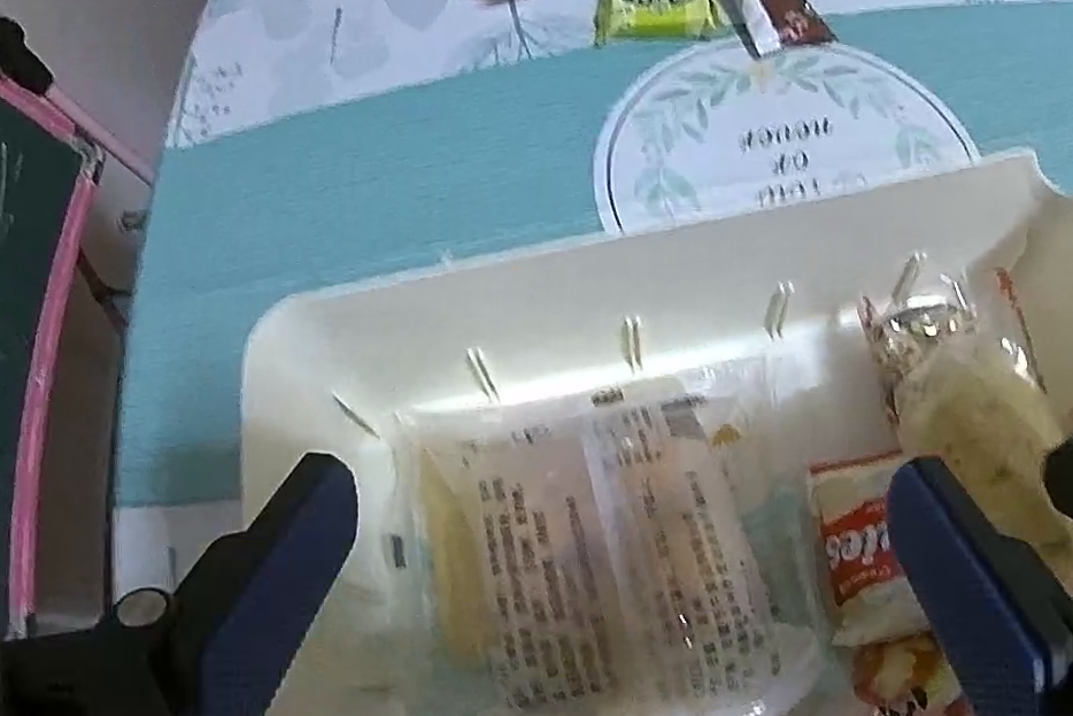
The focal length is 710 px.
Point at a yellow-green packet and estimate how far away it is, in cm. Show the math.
Pixel: (640, 8)
Endpoints: (595, 14), (716, 7)
Apparent span = sqrt((716 - 595)^2 + (14 - 7)^2) = 121 px
Real span: about 6.9 cm
Distance = focal length * real span / apparent span = 710 * 6.9 / 121 = 40.5 cm
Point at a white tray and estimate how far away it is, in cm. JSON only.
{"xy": [333, 361], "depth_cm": 23.0}
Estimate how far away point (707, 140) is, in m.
0.344
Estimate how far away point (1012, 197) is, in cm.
24.1
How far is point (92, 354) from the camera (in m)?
0.888
